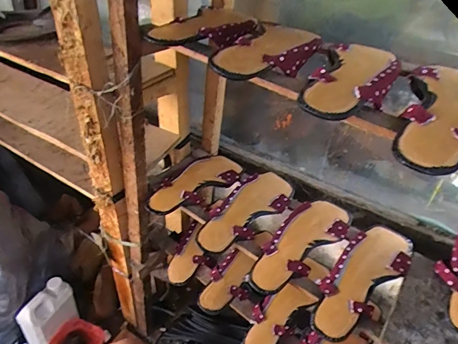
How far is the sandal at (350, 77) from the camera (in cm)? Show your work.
Edge pixels: (370, 46), (328, 120)
Physical size ≈ 10.1 cm
Apparent size = √((370 - 328)² + (120 - 46)²) = 85 px
Focal length ≈ 360 px
Depth = focal length · physical size / apparent size = 360 · 10.1 / 85 = 42.8 cm
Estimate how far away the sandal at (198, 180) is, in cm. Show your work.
Edge pixels: (147, 207), (241, 166)
Physical size ≈ 20.5 cm
Apparent size = √((241 - 147)² + (207 - 166)²) = 103 px
Depth = focal length · physical size / apparent size = 360 · 20.5 / 103 = 71.7 cm
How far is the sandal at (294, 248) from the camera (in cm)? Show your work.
Edge pixels: (249, 283), (343, 209)
Physical size ≈ 20.4 cm
Apparent size = √((343 - 249)² + (283 - 209)²) = 120 px
Depth = focal length · physical size / apparent size = 360 · 20.4 / 120 = 61.2 cm
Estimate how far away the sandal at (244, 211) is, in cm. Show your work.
Edge pixels: (197, 242), (286, 181)
Physical size ≈ 19.7 cm
Apparent size = √((286 - 197)² + (242 - 181)²) = 108 px
Depth = focal length · physical size / apparent size = 360 · 19.7 / 108 = 65.7 cm
